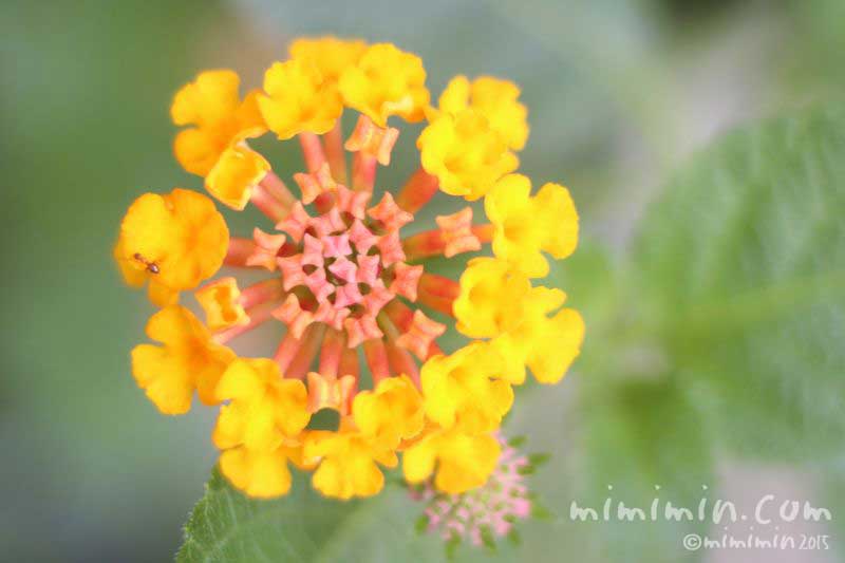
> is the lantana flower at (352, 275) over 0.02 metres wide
Yes
